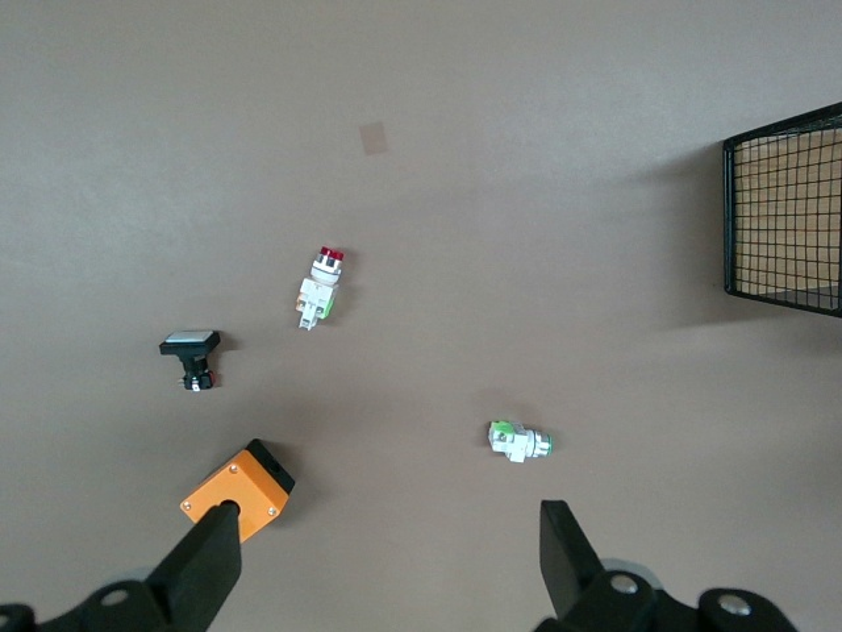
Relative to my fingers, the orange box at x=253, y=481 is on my left.
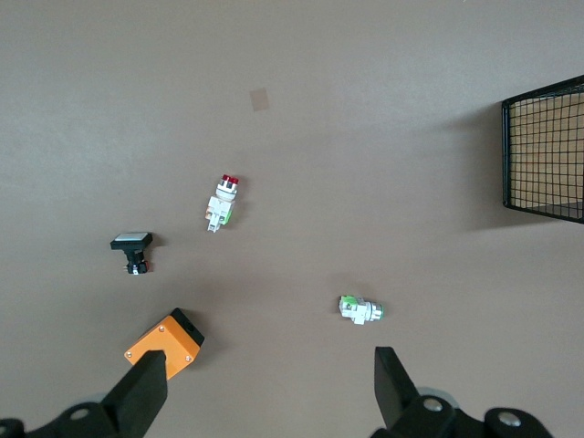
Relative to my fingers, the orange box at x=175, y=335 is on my left.
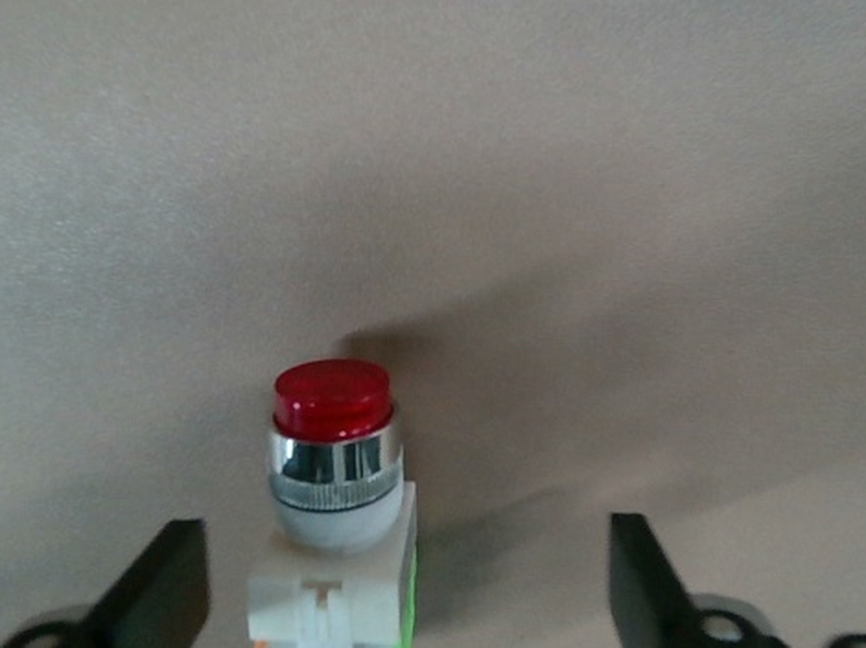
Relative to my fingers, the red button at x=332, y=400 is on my left.
